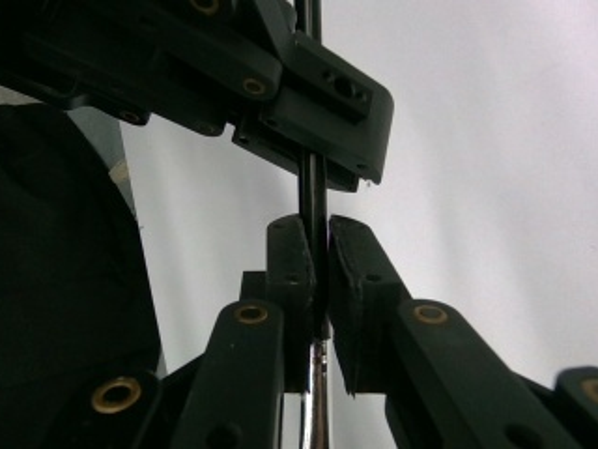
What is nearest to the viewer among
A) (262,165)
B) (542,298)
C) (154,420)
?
(154,420)

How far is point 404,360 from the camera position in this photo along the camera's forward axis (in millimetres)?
65

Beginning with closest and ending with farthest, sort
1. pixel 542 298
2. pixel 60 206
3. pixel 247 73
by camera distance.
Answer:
pixel 247 73, pixel 542 298, pixel 60 206

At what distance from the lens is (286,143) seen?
0.347ft

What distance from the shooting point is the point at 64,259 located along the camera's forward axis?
244 mm

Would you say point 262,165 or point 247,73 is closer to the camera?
point 247,73

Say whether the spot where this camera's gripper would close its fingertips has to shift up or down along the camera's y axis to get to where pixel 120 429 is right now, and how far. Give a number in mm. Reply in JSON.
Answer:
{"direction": "down", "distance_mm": 18}

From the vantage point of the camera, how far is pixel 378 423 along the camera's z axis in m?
0.177

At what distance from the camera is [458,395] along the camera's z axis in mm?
52

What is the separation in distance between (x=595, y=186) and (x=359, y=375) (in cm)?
15.1

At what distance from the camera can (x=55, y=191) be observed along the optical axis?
0.829 ft

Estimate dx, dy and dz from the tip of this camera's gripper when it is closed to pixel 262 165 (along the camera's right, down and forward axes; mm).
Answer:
(-22, -36, 88)

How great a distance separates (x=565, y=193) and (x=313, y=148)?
127 mm

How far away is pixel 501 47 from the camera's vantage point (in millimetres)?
184

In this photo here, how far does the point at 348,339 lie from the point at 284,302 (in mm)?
15

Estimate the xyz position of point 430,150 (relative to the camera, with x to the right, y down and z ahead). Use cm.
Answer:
(5.9, -3.3, 18.6)

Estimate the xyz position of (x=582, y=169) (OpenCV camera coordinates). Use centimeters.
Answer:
(11.7, -2.3, 17.3)

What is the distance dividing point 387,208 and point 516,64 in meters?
0.084

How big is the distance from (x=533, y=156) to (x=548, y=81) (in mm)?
33

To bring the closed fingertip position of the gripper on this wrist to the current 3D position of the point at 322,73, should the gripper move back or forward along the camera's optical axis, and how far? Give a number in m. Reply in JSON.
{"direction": "back", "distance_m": 0.018}

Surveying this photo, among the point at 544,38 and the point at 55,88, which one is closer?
the point at 55,88

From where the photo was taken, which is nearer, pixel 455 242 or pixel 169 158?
pixel 455 242

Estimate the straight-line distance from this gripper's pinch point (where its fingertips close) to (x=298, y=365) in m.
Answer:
0.041

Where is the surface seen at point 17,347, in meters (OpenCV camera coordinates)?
(-0.161, 0.070, 0.223)

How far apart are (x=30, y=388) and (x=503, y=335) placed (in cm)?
24.9

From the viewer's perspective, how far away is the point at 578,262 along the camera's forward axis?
0.169 metres

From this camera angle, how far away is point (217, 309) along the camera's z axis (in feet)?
0.646
